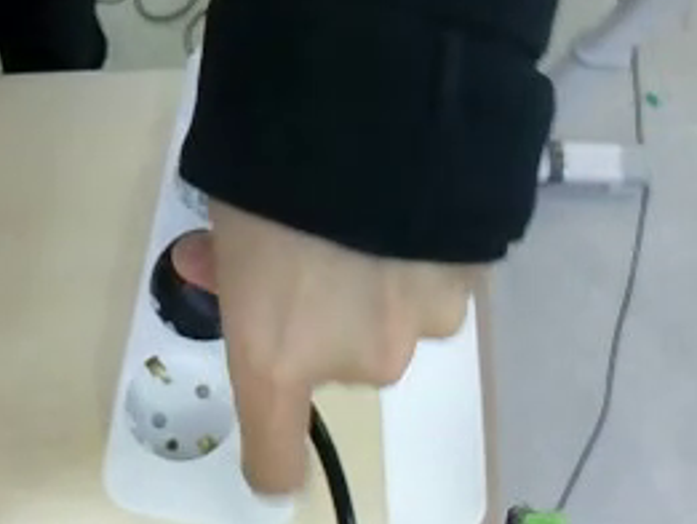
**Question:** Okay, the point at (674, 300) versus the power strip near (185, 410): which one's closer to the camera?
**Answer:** The power strip near (185, 410) is closest.

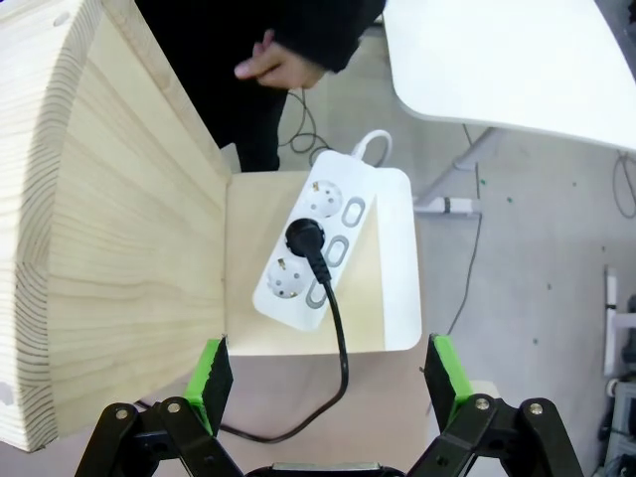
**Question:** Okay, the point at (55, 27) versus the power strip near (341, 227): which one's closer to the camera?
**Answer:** The point at (55, 27) is closest.

